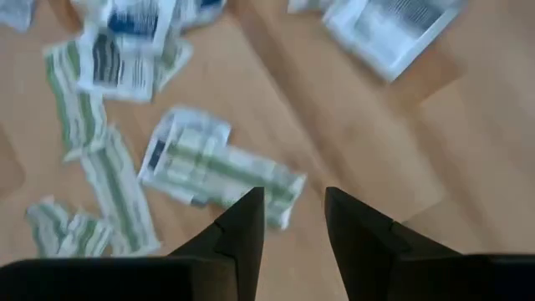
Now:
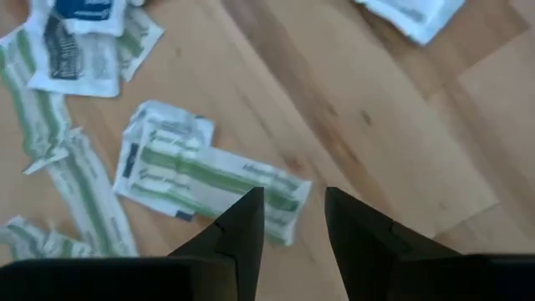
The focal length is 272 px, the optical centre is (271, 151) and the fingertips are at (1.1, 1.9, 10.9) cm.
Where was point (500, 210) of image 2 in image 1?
[449, 203]
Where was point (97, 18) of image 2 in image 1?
[142, 40]
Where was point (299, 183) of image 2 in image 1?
[296, 177]
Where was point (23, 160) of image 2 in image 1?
[59, 150]
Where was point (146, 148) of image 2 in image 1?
[172, 145]
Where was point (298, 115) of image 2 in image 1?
[300, 125]
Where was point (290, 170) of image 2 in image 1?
[289, 168]
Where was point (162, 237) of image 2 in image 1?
[177, 220]
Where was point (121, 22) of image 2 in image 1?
[162, 44]
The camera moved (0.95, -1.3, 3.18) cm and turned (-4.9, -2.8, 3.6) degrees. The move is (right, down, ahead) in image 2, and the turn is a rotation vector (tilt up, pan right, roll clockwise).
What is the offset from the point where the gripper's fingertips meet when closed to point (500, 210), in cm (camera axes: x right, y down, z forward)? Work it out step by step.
Match in image 1: (449, 203)
Lens distortion: small
Without the rotation = (449, 203) rotated by (4.9, 2.8, -3.6) degrees = (469, 169)
Parallax in y = 169 − 210 = -41 px
Pixels from centre = 169 − 151 = 18 px
Depth = (focal length × move down − pixels from centre × move ahead) / parallax = (272 × (-1.3) − 18 × 3.18) / (-41) = (-353.6 − 57.24) / (-41) = -410.84 / (-41) = 10.0 cm
Right of the camera = (x − centre x) × depth / focal length = (500 − 271) × 10.0 / 272 = 8.4 cm
Down from the camera = (y − centre y) × depth / focal length = (210 − 151) × 10.0 / 272 = 2.2 cm
Offset = (right, down, depth) − fingertips = (8.4, 2.2, 10.0) − (1.1, 1.9, 10.9) = (7.3, 0.3, -0.9) cm
Would closing now pinch that exact spot? no
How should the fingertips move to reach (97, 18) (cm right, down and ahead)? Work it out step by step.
Match in image 1: (142, 40)
Lens distortion: small
Without the rotation = (142, 40) rotated by (4.9, 2.8, -3.6) degrees = (146, 23)
Parallax in x = 146 − 97 = 49 px
Pixels from centre = 146 − 271 = -125 px
Depth = (focal length × move right − pixels from centre × move ahead) / parallax = (272 × 0.95 − (-125) × 3.18) / 49 = (258.4 − (-397.5)) / 49 = 655.9 / 49 = 13.4 cm
Right of the camera = (x − centre x) × depth / focal length = (97 − 271) × 13.4 / 272 = -8.6 cm
Down from the camera = (y − centre y) × depth / focal length = (18 − 151) × 13.4 / 272 = -6.6 cm
Offset = (right, down, depth) − fingertips = (-8.6, -6.6, 13.4) − (1.1, 1.9, 10.9) = (-9.7, -8.5, 2.5) cm
Would closing now pinch that exact spot? no
